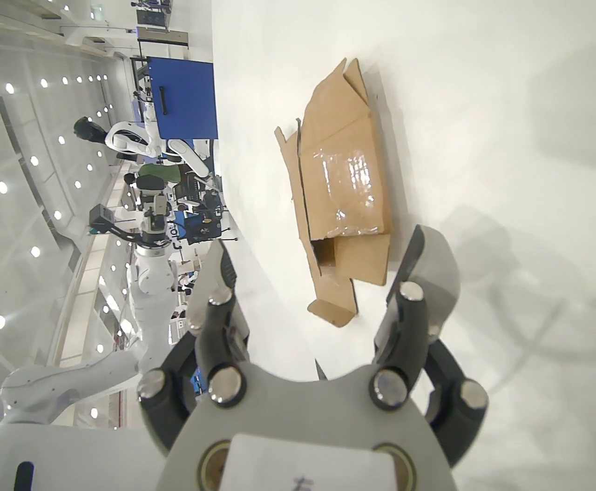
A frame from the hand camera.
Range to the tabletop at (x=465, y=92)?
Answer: 4.4 in.
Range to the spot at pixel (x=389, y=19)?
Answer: 5.4 in.
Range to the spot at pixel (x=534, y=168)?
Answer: 3.7 in.
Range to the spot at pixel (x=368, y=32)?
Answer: 6.0 in.
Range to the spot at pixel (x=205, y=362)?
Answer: 2.6 in.
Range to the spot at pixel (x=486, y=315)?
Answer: 4.7 in.
